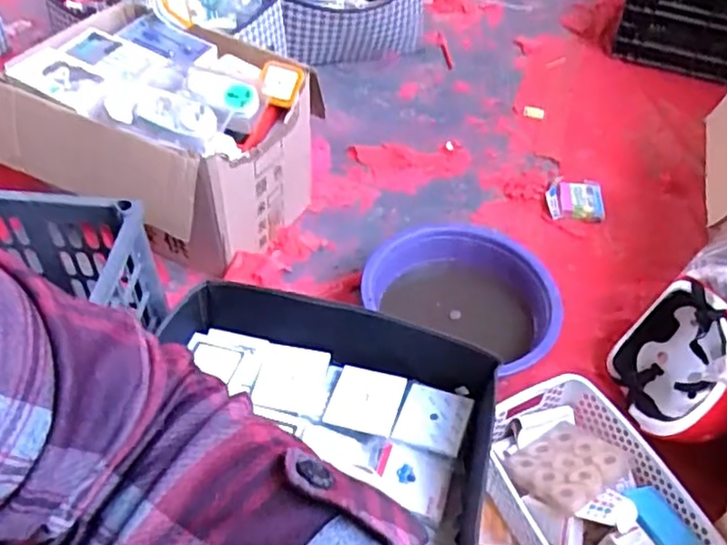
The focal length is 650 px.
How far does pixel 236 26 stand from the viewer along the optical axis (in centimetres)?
143.5

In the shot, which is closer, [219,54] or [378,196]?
[219,54]

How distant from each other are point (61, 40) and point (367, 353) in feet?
2.416

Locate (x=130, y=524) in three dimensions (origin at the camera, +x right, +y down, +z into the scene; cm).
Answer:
(-9.6, 10.5, 27.2)

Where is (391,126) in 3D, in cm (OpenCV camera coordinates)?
(6.3, -31.3, 141.1)

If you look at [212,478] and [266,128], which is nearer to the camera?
[212,478]

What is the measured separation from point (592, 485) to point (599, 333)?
38.4cm

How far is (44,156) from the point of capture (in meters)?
0.999

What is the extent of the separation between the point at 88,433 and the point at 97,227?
24.63 inches

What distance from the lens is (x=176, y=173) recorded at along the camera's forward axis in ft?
3.000

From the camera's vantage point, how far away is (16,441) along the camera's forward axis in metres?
0.244

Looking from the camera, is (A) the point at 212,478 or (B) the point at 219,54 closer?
(A) the point at 212,478

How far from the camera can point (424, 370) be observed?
840mm

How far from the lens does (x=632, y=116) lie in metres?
1.428

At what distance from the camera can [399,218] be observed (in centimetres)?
124.1

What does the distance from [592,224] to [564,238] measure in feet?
0.224

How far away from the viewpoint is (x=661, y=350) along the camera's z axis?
0.970 m

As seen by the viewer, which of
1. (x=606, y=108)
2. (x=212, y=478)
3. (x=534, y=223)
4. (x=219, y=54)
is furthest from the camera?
(x=606, y=108)

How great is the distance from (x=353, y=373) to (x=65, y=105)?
22.19 inches

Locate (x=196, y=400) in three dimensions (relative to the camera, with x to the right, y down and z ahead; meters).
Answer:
(-0.079, 0.062, 0.314)

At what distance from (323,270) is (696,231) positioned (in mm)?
706

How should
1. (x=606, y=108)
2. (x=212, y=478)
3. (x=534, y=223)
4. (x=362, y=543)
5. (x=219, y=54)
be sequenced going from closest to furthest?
(x=362, y=543) → (x=212, y=478) → (x=219, y=54) → (x=534, y=223) → (x=606, y=108)

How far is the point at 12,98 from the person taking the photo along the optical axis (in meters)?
0.989
